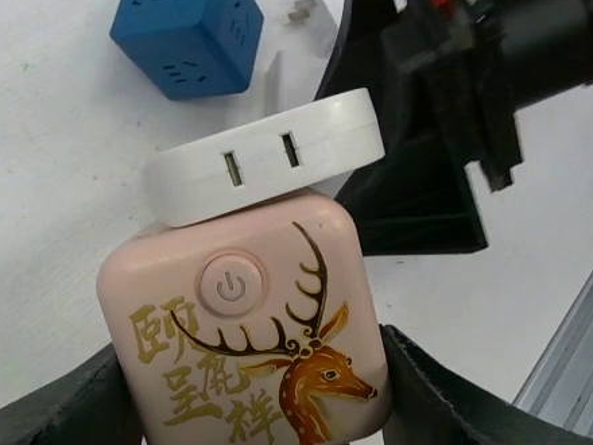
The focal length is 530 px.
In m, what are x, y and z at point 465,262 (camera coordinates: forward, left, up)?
(0.382, -0.123, -0.029)

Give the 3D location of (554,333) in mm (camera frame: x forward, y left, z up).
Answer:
(393, -196, -84)

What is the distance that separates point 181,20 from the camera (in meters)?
0.270

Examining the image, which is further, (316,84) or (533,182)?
(533,182)

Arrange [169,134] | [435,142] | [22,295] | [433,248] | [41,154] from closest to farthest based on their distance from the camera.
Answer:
1. [435,142]
2. [433,248]
3. [22,295]
4. [41,154]
5. [169,134]

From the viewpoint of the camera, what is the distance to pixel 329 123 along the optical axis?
0.110 m

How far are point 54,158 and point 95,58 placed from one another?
2.77 inches

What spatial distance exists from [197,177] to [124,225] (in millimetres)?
209

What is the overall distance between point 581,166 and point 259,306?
434 millimetres

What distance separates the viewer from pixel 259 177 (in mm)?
110

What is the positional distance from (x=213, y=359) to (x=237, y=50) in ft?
0.747

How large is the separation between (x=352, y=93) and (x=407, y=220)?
117 millimetres

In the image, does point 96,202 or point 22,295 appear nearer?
point 22,295

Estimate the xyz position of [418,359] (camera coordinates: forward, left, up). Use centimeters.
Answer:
(11.1, -2.6, -2.9)

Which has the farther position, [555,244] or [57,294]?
[555,244]

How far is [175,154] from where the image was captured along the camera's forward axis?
109mm

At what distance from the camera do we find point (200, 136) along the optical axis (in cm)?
33.5

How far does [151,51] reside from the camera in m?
0.289

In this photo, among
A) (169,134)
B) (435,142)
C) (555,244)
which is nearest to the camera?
(435,142)

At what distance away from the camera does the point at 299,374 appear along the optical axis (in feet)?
0.365

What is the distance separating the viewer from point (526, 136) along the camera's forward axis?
44.0 centimetres

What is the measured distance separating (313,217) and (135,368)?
0.049 metres

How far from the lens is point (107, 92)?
1.057ft
